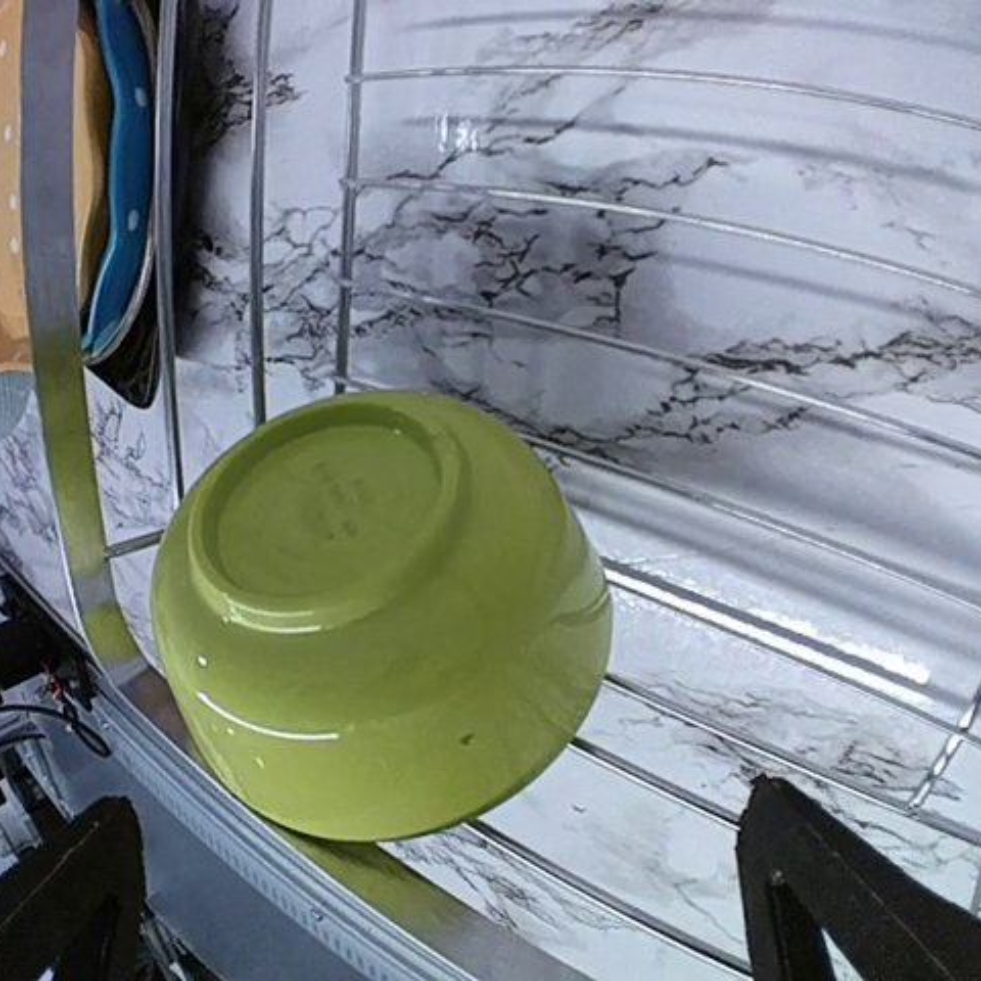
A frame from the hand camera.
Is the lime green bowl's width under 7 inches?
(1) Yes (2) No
(1) Yes
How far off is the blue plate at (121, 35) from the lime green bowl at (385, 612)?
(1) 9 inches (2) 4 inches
(1) 9 inches
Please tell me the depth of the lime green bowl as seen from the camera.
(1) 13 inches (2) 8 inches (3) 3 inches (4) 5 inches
(4) 5 inches
